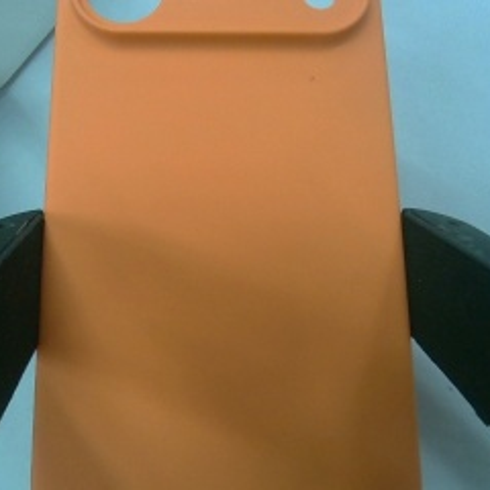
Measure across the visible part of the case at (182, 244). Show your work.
Actual size ≈ 7.1 cm
Edges: (45, 244), (399, 244)
Size in pixels = 399 - 45 = 354 px
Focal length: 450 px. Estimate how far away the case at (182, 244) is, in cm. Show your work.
Depth = focal length * actual size / size in pixels = 450 * 7.1 / 354 = 9.0 cm
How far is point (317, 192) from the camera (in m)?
0.092
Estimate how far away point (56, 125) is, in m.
0.090
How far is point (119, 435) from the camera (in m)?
0.084
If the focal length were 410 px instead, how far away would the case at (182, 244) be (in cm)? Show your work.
Depth = focal length * actual size / size in pixels = 410 * 7.1 / 354 = 8.2 cm
